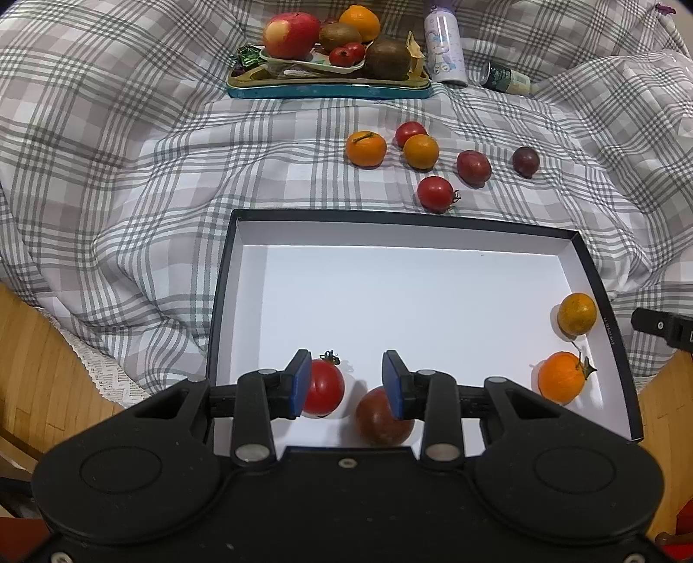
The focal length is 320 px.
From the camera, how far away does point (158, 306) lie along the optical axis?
25.9 cm

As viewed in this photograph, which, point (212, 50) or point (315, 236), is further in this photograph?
point (212, 50)

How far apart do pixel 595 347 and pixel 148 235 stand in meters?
0.453

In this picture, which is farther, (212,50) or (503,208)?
(212,50)

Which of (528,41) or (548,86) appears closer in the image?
(528,41)

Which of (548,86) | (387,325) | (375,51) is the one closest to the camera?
(387,325)

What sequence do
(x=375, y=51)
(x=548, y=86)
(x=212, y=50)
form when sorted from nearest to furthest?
(x=375, y=51), (x=212, y=50), (x=548, y=86)

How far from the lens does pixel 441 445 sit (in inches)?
2.45

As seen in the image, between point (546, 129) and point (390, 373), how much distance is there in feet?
1.857

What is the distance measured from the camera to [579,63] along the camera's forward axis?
1.333 ft

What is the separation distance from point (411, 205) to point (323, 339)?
0.163 m

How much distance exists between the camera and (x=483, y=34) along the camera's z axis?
1.499 ft

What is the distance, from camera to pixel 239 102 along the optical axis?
386 mm

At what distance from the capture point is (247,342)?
225mm

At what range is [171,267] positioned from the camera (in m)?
0.248

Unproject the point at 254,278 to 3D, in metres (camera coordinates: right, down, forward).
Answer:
(-0.077, -0.003, 0.253)

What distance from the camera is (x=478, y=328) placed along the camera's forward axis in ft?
0.834

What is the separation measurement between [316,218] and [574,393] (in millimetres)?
253

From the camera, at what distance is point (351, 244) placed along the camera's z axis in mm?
277

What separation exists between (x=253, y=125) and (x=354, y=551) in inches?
15.27

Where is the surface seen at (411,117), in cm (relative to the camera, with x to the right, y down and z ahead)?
(7.9, -21.2, 37.0)

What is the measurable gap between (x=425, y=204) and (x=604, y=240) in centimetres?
26.2

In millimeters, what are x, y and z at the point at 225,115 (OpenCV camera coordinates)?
(-170, -228, 375)
